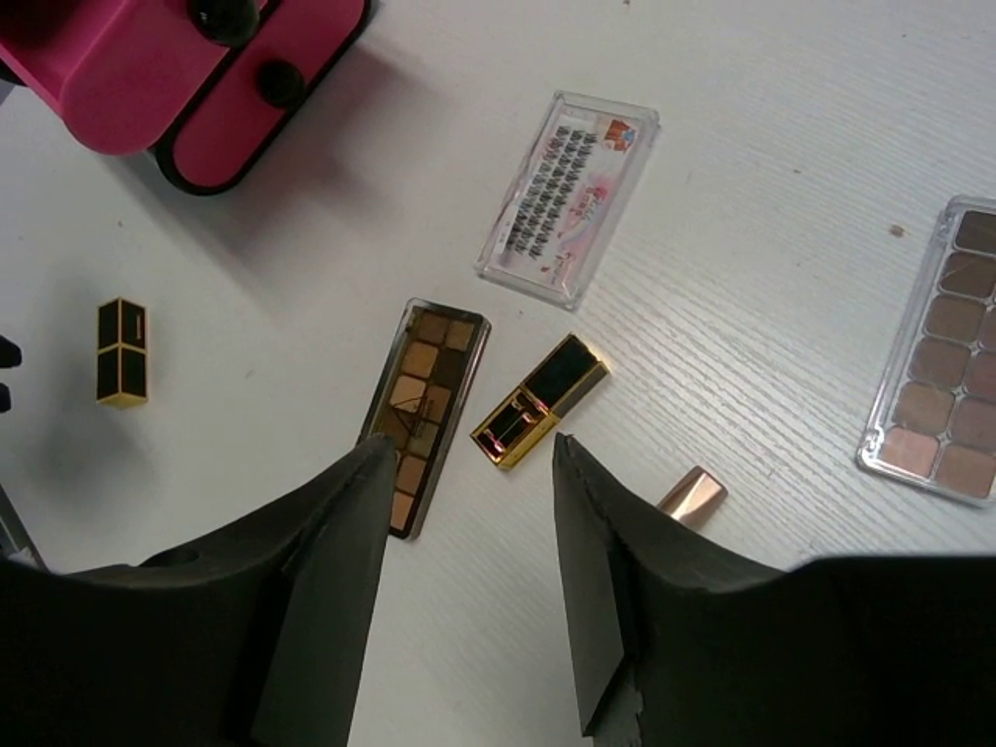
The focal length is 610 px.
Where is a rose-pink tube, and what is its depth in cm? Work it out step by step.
Pixel: (690, 494)
Endpoints: (676, 484), (710, 512)
Apparent size = √((710 - 676)² + (512 - 484)²) = 44 px
Real size ≈ 1.9 cm
Depth = focal length · real size / apparent size = 610 · 1.9 / 44 = 26.3 cm
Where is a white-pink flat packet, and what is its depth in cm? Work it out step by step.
Pixel: (565, 195)
Endpoints: (522, 292), (612, 102)
Apparent size = √((612 - 522)² + (292 - 102)²) = 210 px
Real size ≈ 12.3 cm
Depth = focal length · real size / apparent size = 610 · 12.3 / 210 = 35.7 cm
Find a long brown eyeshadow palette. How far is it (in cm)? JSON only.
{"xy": [424, 408], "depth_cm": 34.4}
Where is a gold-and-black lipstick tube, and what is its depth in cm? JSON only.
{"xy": [540, 402], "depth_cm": 30.4}
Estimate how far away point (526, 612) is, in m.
0.304
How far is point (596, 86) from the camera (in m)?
0.358
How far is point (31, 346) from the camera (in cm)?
48.8
